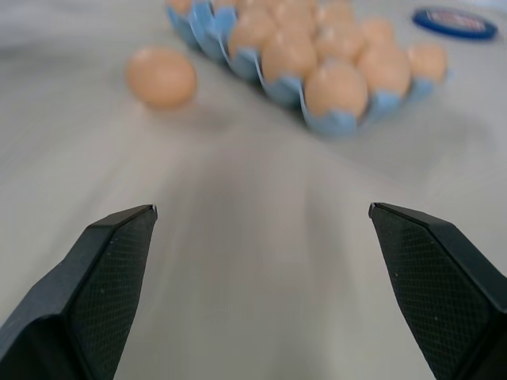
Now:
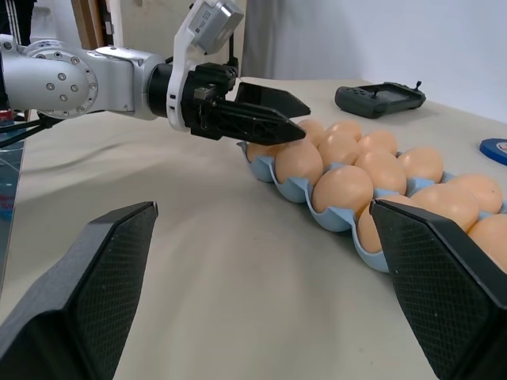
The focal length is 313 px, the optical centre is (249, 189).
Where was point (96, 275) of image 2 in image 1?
on the gripper
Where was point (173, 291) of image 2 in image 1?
[101, 135]
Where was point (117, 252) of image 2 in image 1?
on the gripper
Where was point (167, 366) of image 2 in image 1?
[97, 178]
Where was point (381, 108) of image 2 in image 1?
out of view
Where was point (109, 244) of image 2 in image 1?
on the gripper
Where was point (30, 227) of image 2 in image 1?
out of view
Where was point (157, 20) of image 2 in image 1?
out of view
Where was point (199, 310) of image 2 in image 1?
[123, 145]
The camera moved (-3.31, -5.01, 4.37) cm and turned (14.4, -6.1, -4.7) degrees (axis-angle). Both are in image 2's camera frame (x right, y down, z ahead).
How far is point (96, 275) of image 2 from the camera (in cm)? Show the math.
Same point in image 1: it moves with the camera, so can't triangulate
Depth: about 6.2 cm
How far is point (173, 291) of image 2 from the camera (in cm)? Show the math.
Same point in image 1: (101, 135)
Lens distortion: small
With the camera's turn undone = (101, 135) rotated by (-14.4, 6.1, 4.7) degrees = (143, 205)
Shift in y = 205 - 291 = -86 px
Pixels from centre = 205 - 189 = 16 px
Depth = (focal length * move down - pixels from centre * move ahead) / shift = (313 * (-5.01) - 16 * 4.37) / (-86) = (-1568.13 - 69.92) / (-86) = -1638.05 / (-86) = 19.0 cm
